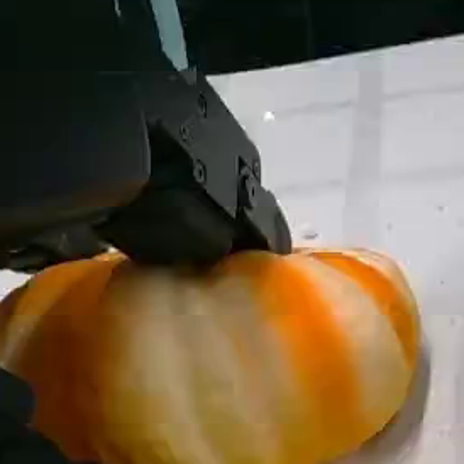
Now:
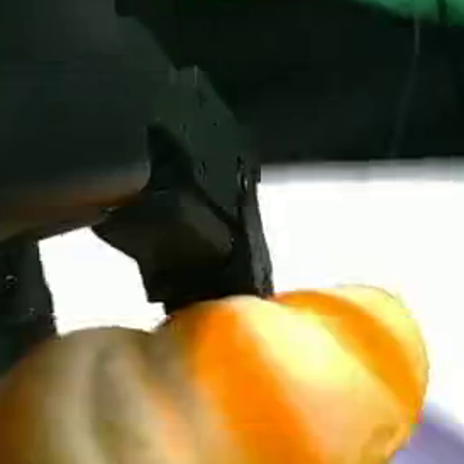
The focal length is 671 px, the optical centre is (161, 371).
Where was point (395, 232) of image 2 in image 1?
out of view
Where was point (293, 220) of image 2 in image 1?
out of view
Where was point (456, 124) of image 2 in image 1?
out of view
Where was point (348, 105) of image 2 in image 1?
out of view
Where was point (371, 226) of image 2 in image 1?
out of view
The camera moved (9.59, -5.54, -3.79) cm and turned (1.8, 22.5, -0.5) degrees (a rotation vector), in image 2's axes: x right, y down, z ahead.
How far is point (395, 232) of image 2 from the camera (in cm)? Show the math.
Match in image 1: out of view, so can't triangulate
Depth ≈ 40.7 cm
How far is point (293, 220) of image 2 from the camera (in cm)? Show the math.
Match in image 1: out of view, so can't triangulate
Depth ≈ 41.9 cm
